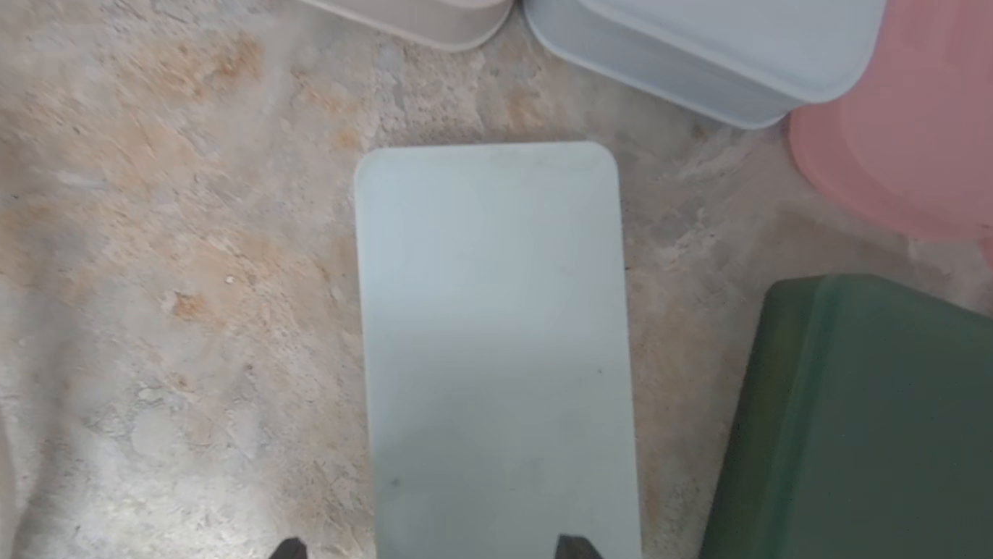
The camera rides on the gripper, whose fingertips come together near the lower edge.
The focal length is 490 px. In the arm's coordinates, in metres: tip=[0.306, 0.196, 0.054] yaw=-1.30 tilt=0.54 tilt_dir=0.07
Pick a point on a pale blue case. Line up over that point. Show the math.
Pale blue case: at (493, 310)
Where the gripper would land: (418, 481)
Offset right in the picture ≈ 0.016 m
Offset up in the picture ≈ 0.044 m
Picture right, in the arm's axes = (cos(yaw), sin(yaw)) = (cos(-1.30), sin(-1.30)) = (0.267, -0.964)
Picture up, in the arm's axes = (-sin(yaw), cos(yaw)) = (0.964, 0.267)
Move = offset right × picture right + offset up × picture up = 0.016 × (0.267, -0.964) + 0.044 × (0.964, 0.267) = (0.047, -0.004) m
New position = tip + move = (0.306, 0.196) + (0.047, -0.004) = (0.353, 0.192) m
Length of the move = √(0.047² + (-0.004)²) = 0.047 m
Already lined up (within 0.02 m)? 0.047 ≥ 0.02, so no
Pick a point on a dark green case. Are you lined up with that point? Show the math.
Dark green case: at (869, 459)
Where the gripper would land: (418, 481)
Offset right in the picture ≈ 0.120 m
Offset up in the picture ≈ 0.009 m
Picture right, in the arm's axes = (cos(yaw), sin(yaw)) = (cos(-1.30), sin(-1.30)) = (0.267, -0.964)
Picture up, in the arm's axes = (-sin(yaw), cos(yaw)) = (0.964, 0.267)
Move = offset right × picture right + offset up × picture up = 0.120 × (0.267, -0.964) + 0.009 × (0.964, 0.267) = (0.041, -0.113) m
New position = tip + move = (0.306, 0.196) + (0.041, -0.113) = (0.347, 0.083) m
Length of the move = √(0.041² + (-0.113)²) = 0.120 m
Lined up (within 0.02 m)? 0.120 ≥ 0.02, so no
